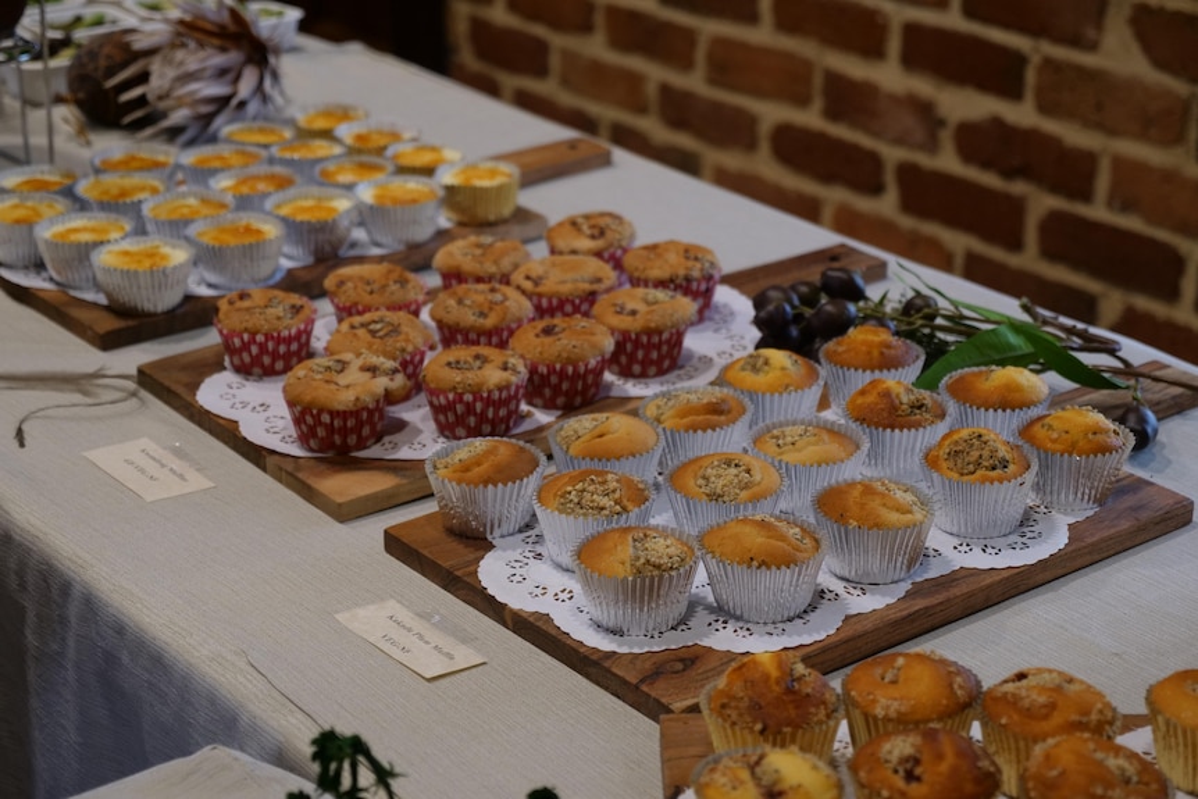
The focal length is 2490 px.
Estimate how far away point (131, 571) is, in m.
1.44
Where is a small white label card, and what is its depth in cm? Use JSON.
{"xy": [410, 639], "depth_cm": 137.5}
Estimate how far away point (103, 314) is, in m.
1.80
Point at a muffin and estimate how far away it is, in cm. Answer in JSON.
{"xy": [772, 706], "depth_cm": 120.0}
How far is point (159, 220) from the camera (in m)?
1.88
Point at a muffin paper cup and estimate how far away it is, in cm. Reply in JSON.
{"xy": [762, 587], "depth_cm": 134.7}
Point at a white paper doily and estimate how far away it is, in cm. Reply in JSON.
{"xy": [417, 420], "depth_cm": 163.9}
